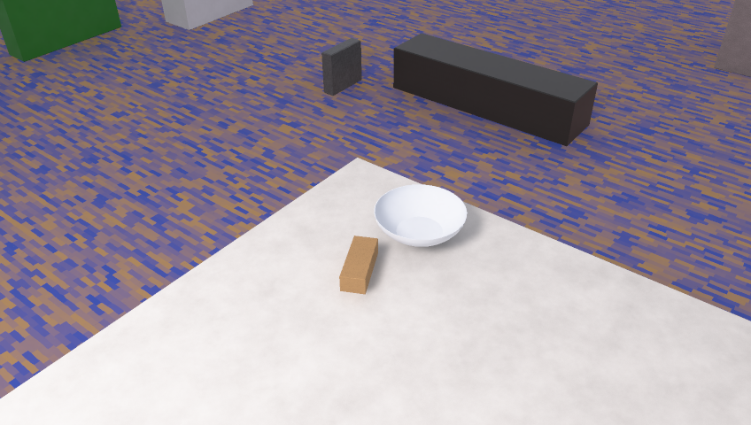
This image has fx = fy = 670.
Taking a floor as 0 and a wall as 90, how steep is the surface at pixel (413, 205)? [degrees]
approx. 40 degrees
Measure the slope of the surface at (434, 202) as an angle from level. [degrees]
approx. 46 degrees
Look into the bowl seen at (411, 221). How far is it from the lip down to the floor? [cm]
approx. 5 cm
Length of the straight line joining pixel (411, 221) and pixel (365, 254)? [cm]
approx. 16 cm
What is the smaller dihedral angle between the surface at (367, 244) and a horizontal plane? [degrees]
approx. 0 degrees
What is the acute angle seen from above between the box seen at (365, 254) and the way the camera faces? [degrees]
approx. 12 degrees
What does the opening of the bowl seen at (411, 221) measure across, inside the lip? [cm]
approx. 16 cm
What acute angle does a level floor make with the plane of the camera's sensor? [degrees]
approx. 53 degrees
